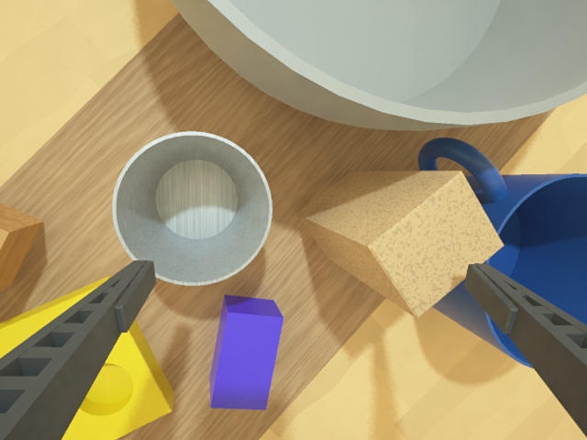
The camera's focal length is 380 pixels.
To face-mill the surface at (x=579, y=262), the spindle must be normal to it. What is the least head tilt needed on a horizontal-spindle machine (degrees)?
Around 1 degree.
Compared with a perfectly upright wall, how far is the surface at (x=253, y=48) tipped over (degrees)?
Around 0 degrees.
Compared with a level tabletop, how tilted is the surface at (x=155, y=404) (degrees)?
Around 0 degrees.
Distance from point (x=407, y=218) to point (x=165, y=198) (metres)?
Around 0.131 m.
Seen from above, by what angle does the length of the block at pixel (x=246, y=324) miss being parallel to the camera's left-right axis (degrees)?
Around 79 degrees.
